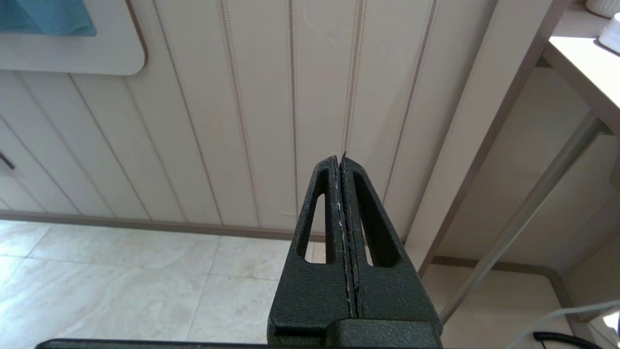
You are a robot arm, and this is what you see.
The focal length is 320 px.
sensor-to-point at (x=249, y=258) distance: 37.2 inches
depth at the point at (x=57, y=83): 26.4 inches
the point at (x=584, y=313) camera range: 32.7 inches
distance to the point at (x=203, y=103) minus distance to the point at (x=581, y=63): 13.9 inches
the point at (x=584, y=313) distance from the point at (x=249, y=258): 36.5 inches
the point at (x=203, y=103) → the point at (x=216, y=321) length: 21.6 inches
